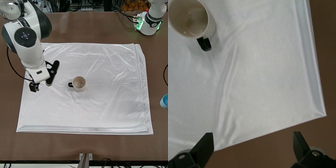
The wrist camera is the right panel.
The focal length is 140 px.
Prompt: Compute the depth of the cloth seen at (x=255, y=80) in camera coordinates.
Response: roughly 45.4cm

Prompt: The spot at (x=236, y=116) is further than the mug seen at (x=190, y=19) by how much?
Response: roughly 8.2cm

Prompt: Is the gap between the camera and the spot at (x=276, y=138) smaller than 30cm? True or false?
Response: false

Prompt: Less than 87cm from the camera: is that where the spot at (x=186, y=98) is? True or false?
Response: true

